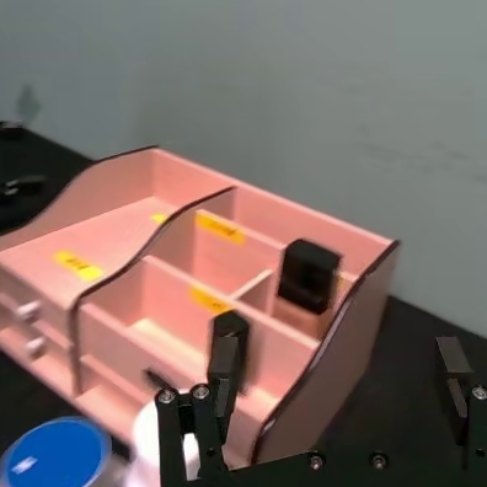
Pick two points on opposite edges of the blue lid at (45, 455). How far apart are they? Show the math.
Real span: about 5.7 cm
Opposite edges: (3, 455), (110, 455)
Span in the image = 110 - 3 = 107 px
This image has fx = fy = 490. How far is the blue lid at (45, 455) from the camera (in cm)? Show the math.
Depth = focal length * real span / span in the image = 490 * 5.7 / 107 = 26.1 cm
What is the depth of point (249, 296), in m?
0.374
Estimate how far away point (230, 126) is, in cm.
63.4
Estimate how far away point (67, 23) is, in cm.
73.1
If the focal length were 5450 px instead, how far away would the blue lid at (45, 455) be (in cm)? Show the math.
Depth = focal length * real span / span in the image = 5450 * 5.7 / 107 = 290.3 cm
